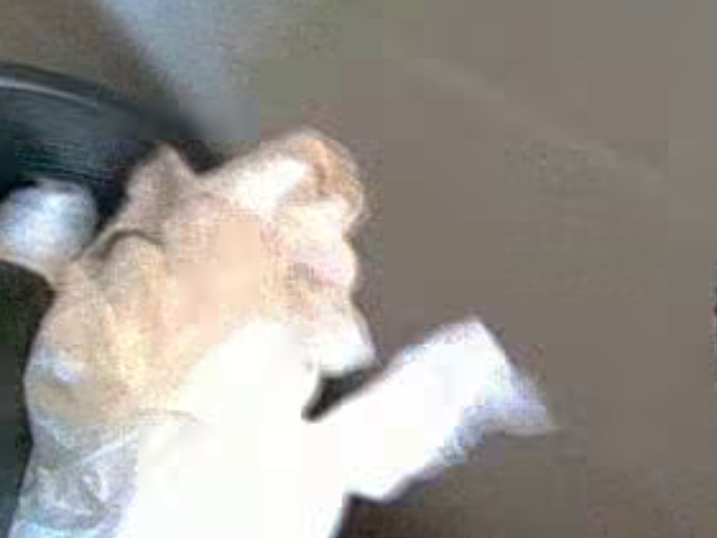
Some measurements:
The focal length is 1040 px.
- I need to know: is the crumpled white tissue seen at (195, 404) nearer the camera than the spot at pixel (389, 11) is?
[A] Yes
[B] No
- [A]
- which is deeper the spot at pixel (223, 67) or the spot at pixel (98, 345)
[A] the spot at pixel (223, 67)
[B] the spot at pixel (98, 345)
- [A]
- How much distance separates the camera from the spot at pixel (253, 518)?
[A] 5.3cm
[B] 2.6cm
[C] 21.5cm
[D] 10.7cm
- [D]
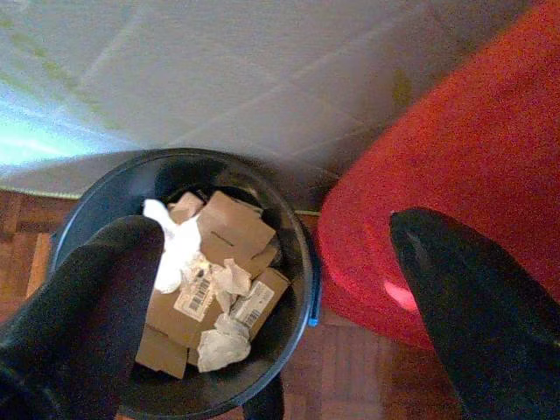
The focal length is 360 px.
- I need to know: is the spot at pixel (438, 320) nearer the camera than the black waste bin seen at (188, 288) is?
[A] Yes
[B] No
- [A]
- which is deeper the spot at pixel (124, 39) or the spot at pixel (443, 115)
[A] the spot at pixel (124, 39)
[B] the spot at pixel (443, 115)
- [A]
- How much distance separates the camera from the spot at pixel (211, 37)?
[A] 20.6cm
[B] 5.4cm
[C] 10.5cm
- [A]
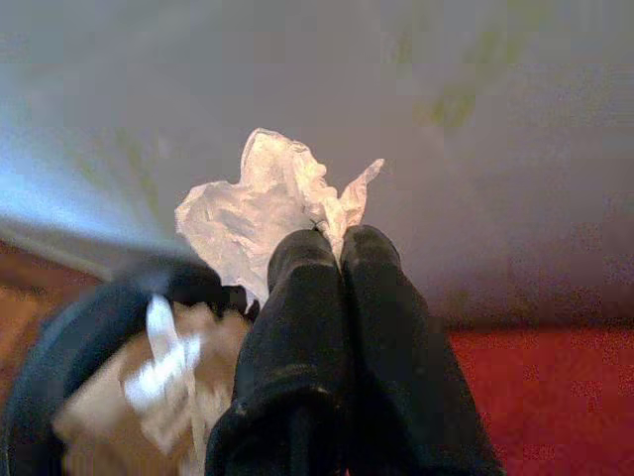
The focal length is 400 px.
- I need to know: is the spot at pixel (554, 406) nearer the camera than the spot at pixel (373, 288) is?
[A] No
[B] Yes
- [A]
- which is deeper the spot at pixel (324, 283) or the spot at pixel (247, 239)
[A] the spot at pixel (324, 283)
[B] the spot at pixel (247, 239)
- [B]
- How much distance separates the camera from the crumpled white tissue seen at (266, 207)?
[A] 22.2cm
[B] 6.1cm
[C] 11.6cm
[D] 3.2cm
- [C]
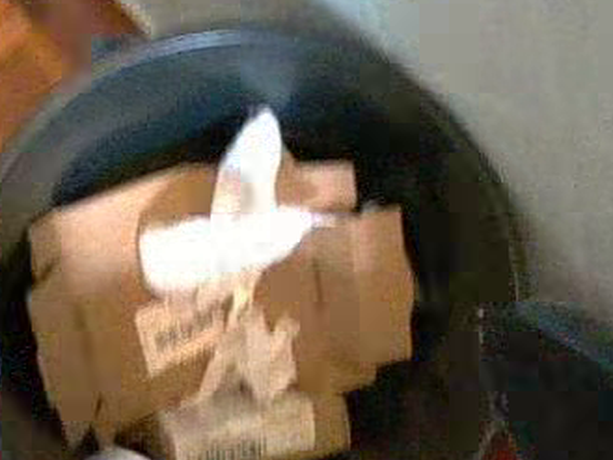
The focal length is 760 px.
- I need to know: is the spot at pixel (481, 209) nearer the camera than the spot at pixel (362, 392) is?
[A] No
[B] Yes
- [B]
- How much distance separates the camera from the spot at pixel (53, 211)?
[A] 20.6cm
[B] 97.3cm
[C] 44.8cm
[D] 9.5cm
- [C]
